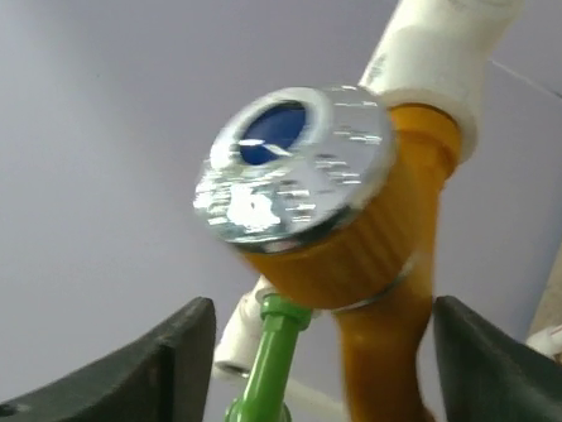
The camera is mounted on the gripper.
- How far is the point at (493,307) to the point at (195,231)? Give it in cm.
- Just about 42.9 centimeters.
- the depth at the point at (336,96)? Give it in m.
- I'd estimate 0.099 meters.
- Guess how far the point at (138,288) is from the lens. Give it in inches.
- Roughly 28.3 inches.
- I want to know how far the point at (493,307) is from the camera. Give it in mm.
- I'd say 752 millimeters.
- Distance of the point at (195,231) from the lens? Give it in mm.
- Around 737 millimeters.
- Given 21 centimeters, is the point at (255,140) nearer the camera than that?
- yes
